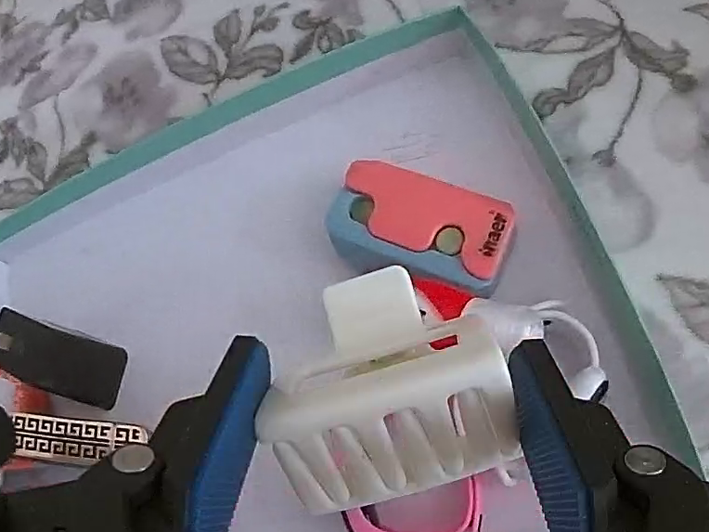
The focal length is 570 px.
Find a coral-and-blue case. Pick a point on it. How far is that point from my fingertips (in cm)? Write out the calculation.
Where the fingertips would meet: pixel (387, 356), depth ≈ 12.9 cm
Coral-and-blue case: pixel (429, 228), depth ≈ 20.9 cm
Ahead = object depth − fingertip depth = 20.9 − 12.9 = 8.0 cm
Right of the fingertips ≈ 1.6 cm
Down from the fingertips ≈ -2.6 cm
Straight-line distance = √(ahead² + right² + down²) = √(8.0² + 1.6² + (-2.6)²) = 8.6 cm
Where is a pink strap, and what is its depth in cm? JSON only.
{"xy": [419, 530], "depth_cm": 18.1}
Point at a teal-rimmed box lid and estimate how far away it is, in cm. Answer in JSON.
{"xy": [587, 240], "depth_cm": 19.6}
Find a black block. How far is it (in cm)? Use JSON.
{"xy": [58, 354], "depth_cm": 19.6}
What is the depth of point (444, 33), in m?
0.248
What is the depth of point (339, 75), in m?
0.254
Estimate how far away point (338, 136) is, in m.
0.259
